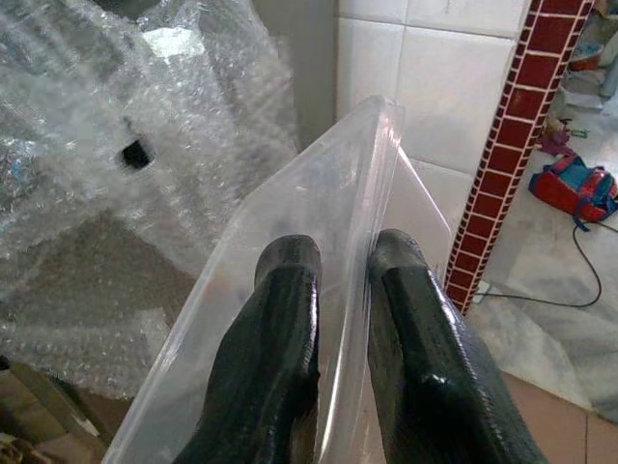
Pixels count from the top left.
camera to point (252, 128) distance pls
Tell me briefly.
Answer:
392 millimeters, roughly.
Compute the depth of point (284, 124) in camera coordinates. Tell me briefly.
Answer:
About 453 millimeters from the camera.
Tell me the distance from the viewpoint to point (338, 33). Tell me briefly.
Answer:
Estimated at 672 millimeters.
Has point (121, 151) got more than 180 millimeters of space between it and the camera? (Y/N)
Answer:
Y
